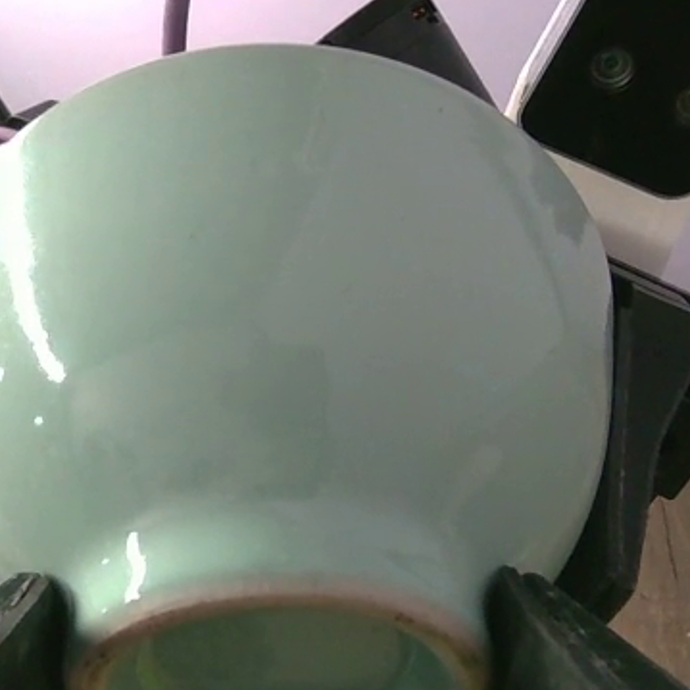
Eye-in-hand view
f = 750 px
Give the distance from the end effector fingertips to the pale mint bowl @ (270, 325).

1.5 in

